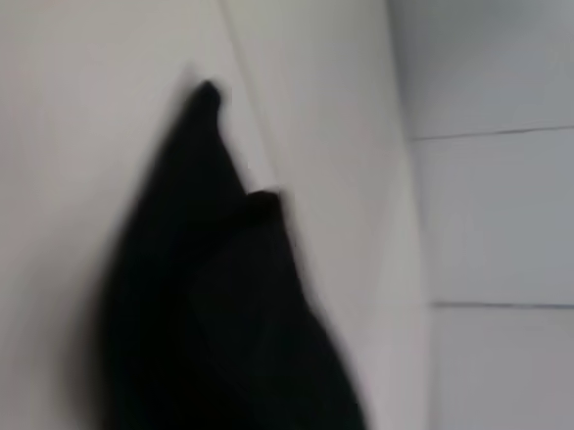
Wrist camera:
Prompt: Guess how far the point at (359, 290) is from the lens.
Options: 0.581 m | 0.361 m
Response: 0.581 m

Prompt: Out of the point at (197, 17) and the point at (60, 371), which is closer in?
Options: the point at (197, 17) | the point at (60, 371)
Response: the point at (60, 371)

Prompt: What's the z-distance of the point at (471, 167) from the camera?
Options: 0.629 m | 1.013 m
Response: 1.013 m

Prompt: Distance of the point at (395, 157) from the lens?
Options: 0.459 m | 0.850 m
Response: 0.850 m

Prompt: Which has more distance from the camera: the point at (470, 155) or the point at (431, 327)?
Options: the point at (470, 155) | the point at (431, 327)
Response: the point at (431, 327)

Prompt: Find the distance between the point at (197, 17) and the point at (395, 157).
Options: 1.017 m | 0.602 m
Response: 0.602 m

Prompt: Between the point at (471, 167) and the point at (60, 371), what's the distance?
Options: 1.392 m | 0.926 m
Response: 0.926 m

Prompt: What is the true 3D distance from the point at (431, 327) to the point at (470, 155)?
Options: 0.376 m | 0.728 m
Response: 0.376 m

